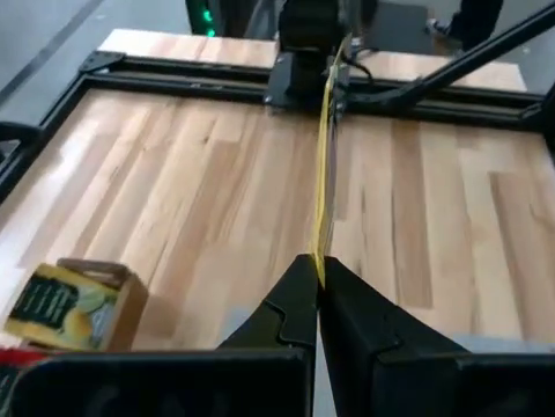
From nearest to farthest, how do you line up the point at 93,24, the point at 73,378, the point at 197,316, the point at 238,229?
the point at 73,378 → the point at 197,316 → the point at 238,229 → the point at 93,24

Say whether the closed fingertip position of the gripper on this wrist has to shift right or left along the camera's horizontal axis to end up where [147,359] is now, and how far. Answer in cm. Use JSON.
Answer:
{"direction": "left", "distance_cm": 2.6}

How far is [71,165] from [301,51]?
359mm

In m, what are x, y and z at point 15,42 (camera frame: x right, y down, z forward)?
(-1.609, -1.021, 2.339)

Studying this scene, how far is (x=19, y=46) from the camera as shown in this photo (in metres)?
2.303

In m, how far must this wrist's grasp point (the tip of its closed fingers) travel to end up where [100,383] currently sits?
0.080

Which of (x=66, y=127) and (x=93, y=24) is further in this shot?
(x=93, y=24)

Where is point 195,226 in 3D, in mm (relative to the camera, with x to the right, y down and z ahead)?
(-100, 22, 464)

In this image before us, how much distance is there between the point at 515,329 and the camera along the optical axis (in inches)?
14.84

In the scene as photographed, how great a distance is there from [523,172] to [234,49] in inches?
20.26

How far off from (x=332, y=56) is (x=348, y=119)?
9.7 cm

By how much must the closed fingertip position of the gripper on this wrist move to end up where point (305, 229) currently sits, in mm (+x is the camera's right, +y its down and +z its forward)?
(21, 6, 349)

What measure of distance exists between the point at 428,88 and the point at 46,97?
2099mm

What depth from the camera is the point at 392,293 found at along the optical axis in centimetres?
40.5

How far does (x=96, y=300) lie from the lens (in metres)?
0.355

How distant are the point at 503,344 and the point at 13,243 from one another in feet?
1.840

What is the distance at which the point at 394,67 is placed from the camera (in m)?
0.642

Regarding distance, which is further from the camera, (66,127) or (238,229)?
(66,127)

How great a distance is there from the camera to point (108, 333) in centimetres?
34.2

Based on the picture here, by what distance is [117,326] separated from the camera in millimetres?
351

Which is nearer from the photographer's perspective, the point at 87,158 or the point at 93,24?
the point at 87,158

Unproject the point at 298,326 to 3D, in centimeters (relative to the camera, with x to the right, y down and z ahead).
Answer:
(0.4, 2.1, 6.5)

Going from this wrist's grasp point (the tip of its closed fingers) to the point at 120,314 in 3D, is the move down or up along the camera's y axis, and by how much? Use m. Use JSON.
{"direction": "down", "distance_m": 0.080}

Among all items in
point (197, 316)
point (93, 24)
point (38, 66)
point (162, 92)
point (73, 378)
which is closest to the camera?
point (73, 378)

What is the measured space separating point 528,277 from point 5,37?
300.5 cm

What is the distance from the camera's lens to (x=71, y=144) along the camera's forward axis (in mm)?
555

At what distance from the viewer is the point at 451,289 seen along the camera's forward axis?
40.6cm
